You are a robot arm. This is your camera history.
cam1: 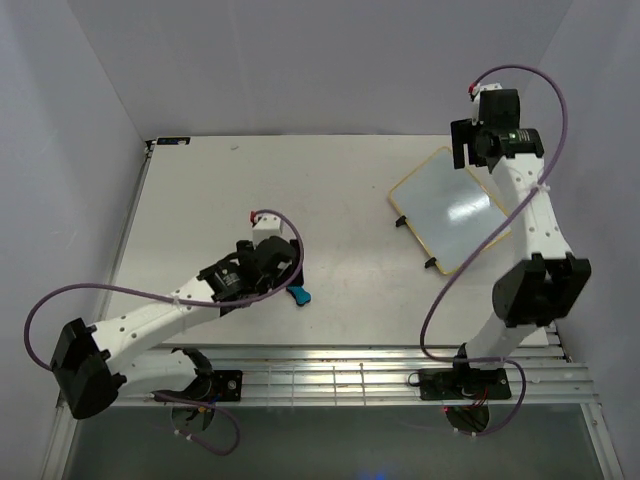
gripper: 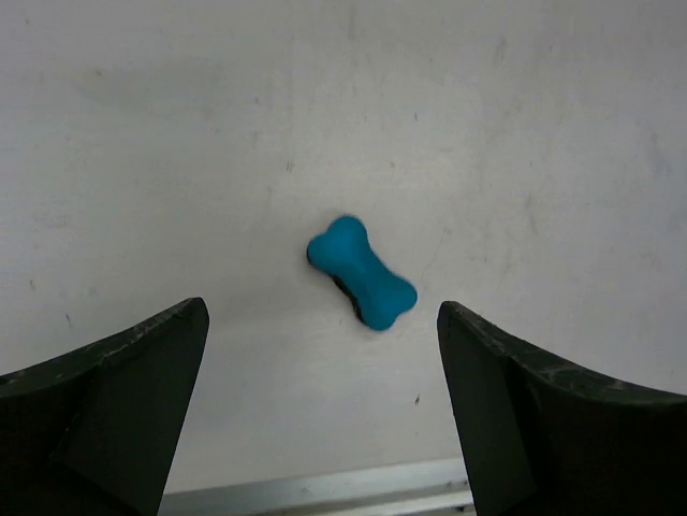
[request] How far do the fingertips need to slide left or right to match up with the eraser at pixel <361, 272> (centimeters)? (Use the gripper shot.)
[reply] 2.1 centimetres right
